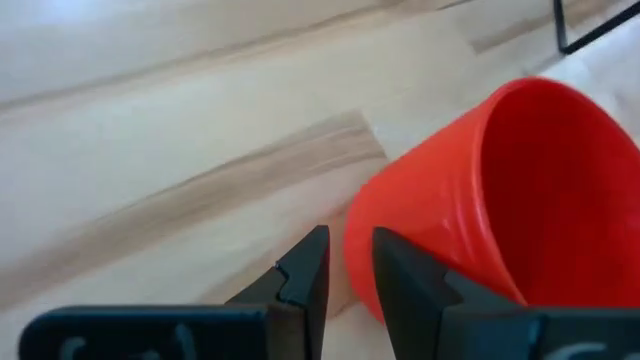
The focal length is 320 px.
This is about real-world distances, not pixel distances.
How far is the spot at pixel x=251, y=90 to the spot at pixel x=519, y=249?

0.145 metres.

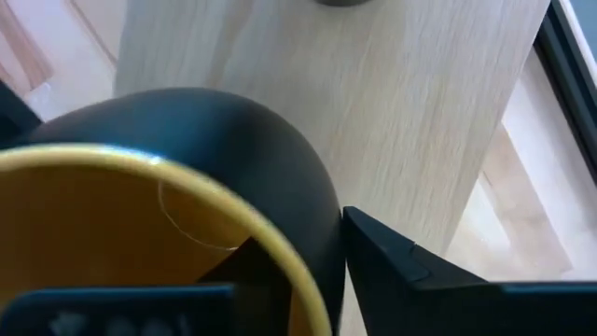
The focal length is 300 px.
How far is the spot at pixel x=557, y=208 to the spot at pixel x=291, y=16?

0.332 metres.

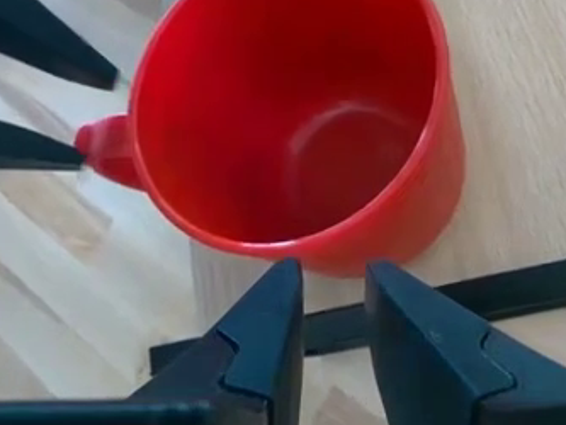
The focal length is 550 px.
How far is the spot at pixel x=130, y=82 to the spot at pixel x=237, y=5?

0.329 metres.

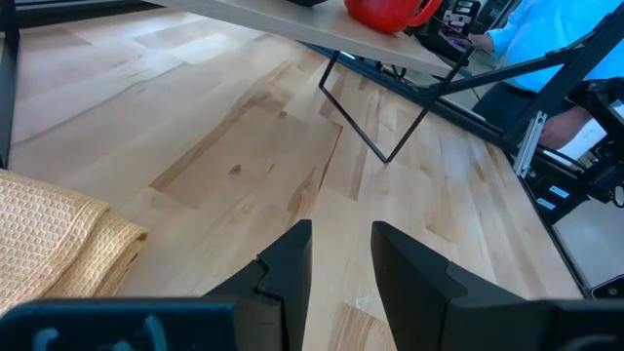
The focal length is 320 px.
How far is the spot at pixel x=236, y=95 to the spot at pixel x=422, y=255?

0.301 metres.

